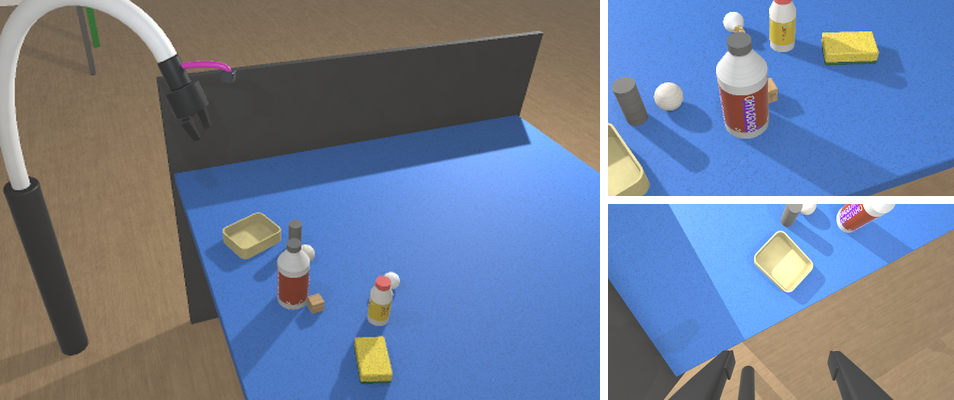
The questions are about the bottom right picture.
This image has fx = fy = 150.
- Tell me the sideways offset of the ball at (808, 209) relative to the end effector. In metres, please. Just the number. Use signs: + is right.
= 0.060
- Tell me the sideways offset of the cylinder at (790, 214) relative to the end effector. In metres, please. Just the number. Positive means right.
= 0.018
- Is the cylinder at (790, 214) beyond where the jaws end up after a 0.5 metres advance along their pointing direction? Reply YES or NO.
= NO
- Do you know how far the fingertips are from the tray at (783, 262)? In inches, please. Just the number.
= 11.3
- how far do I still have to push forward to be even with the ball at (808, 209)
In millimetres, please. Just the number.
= 313
